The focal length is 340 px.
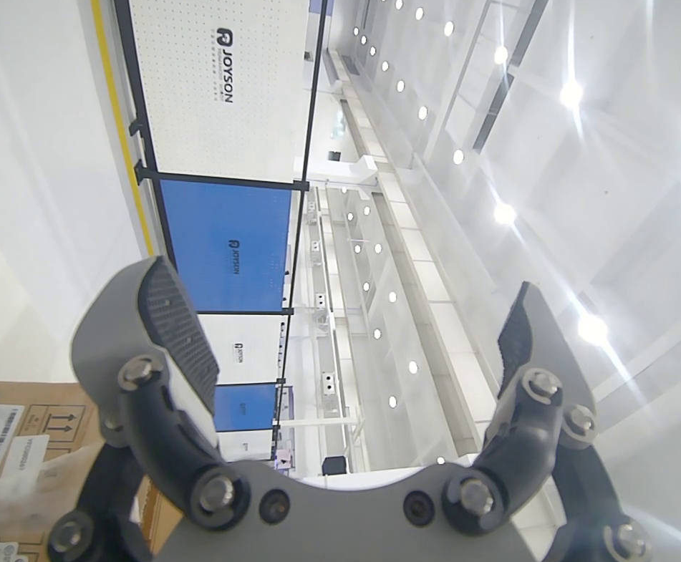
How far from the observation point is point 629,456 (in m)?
3.849

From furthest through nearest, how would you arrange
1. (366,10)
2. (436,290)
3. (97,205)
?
(366,10) > (436,290) > (97,205)

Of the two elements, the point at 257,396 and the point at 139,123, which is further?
the point at 257,396

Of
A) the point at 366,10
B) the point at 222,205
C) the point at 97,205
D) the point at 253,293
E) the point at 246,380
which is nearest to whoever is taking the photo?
the point at 97,205

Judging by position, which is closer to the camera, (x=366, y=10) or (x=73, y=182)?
(x=73, y=182)

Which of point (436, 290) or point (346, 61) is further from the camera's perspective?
point (346, 61)

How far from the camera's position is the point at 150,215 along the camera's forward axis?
2526 mm

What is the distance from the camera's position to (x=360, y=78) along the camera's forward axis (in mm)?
9069

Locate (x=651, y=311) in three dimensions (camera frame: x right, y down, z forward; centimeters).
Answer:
(349.1, 35.8, 365.3)

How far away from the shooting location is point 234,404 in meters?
4.445

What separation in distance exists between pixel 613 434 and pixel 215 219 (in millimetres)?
5108

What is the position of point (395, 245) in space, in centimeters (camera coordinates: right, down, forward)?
(120.4, -77.7, 738.1)

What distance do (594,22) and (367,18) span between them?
6505 mm

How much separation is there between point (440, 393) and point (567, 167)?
4.016m

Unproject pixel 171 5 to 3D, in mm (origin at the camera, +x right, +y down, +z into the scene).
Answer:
(-896, -1449, 1681)

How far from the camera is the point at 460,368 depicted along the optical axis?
218.83 inches

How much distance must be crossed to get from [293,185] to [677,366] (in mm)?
4510

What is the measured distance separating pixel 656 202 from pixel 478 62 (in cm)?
372.1

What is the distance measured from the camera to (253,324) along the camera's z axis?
3511mm

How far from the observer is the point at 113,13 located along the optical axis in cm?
169.2

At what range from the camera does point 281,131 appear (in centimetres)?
225.0

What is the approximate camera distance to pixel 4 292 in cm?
38.5

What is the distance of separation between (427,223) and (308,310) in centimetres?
316.3
